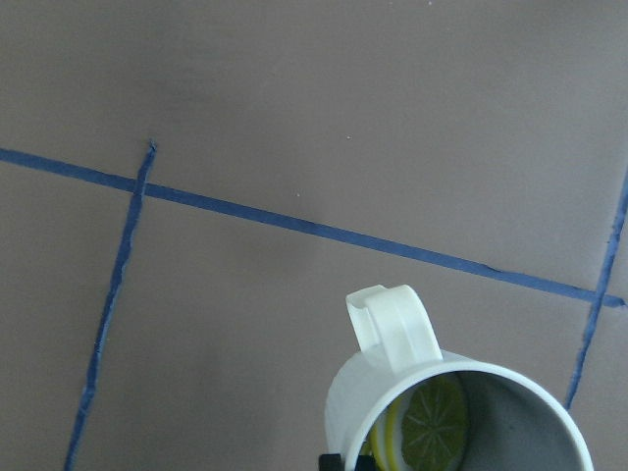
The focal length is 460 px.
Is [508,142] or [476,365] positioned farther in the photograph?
[508,142]

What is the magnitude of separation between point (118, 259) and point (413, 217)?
0.24 meters

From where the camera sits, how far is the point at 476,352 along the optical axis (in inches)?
15.36

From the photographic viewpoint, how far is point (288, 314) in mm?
370

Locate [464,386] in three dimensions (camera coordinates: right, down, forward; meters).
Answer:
(0.065, 0.064, 0.199)

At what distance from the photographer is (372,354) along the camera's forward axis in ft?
0.58

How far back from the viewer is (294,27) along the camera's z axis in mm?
355

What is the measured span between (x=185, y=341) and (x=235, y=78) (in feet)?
0.69

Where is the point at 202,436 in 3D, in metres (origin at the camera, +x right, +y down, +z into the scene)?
(-0.090, 0.160, 0.368)

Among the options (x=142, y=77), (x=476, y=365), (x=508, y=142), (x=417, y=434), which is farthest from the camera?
(x=508, y=142)

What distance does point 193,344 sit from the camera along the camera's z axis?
36.2 centimetres

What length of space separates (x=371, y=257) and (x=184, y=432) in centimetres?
20.6

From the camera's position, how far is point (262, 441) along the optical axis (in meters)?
0.37

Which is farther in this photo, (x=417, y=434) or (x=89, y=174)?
(x=89, y=174)

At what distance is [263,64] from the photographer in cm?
35.4

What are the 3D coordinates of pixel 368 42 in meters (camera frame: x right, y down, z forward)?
(0.043, -0.155, 0.363)

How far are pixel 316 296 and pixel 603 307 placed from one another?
256 millimetres

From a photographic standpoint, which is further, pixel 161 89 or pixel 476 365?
pixel 161 89

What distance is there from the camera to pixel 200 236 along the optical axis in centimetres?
35.7

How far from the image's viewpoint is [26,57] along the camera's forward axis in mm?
333

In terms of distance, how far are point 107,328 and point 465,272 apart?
29.2 centimetres

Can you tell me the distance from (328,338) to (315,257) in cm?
6.7

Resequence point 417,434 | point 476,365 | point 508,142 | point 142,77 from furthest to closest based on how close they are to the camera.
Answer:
1. point 508,142
2. point 142,77
3. point 417,434
4. point 476,365
